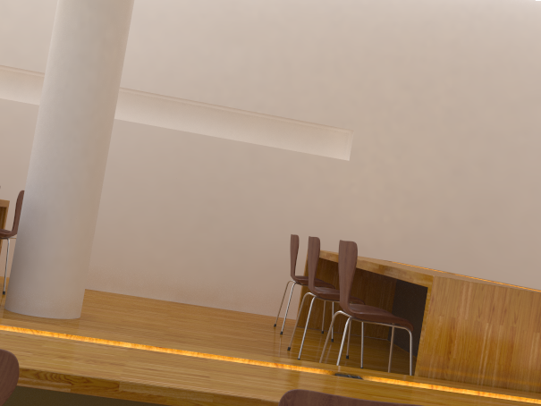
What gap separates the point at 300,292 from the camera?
20.0 feet

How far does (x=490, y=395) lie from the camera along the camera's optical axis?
2.79m

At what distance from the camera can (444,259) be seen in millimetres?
6706

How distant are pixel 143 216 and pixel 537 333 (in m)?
4.05

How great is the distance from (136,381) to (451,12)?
5479mm

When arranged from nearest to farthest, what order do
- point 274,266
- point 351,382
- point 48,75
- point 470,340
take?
point 351,382
point 470,340
point 48,75
point 274,266

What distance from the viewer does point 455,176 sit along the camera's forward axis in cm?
673

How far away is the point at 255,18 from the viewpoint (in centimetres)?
659

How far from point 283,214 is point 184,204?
2.65 ft

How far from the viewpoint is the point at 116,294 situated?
6.33m

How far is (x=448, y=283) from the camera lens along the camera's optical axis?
116 inches

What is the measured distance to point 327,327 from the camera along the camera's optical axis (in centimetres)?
607

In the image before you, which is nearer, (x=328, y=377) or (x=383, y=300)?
(x=328, y=377)

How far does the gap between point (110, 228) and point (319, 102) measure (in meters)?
2.00

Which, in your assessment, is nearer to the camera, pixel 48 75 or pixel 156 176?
pixel 48 75

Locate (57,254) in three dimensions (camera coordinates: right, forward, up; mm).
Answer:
(-1198, 4530, -291)

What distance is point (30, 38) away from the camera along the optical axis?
6.40 meters

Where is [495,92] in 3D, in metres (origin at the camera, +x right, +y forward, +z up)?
(1.95, 6.79, 0.95)

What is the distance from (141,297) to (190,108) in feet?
5.34

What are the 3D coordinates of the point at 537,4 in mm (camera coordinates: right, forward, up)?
(2333, 6846, 1737)

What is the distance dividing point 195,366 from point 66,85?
2.60 meters

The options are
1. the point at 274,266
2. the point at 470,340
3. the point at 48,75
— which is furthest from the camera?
the point at 274,266
